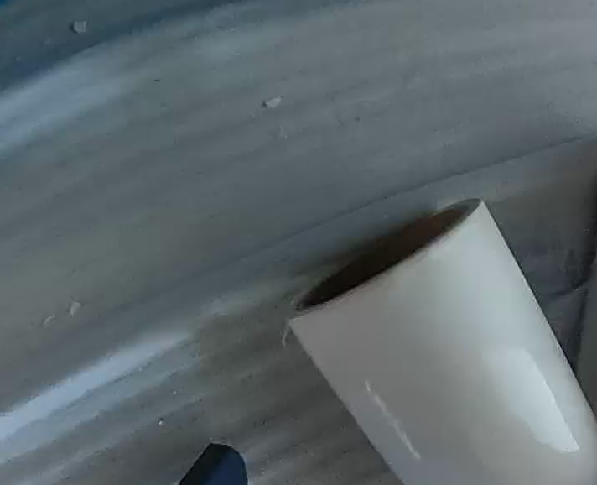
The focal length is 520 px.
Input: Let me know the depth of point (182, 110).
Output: Its depth is about 4.2 inches.
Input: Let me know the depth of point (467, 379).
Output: Its depth is about 2.9 inches.
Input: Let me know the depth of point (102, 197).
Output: Its depth is about 4.1 inches.
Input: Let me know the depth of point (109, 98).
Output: Its depth is about 4.1 inches.
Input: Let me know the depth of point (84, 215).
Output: Its depth is about 4.1 inches.
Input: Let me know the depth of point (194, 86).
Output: Its depth is about 4.2 inches.
